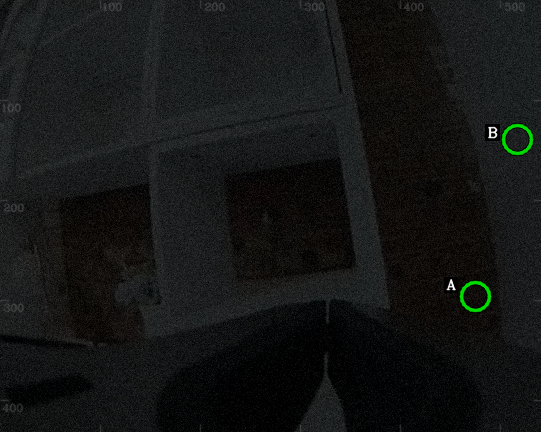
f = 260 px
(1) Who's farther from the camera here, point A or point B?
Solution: I'd go with point A.
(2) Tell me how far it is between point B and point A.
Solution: That's roughly 38.1 centimetres.
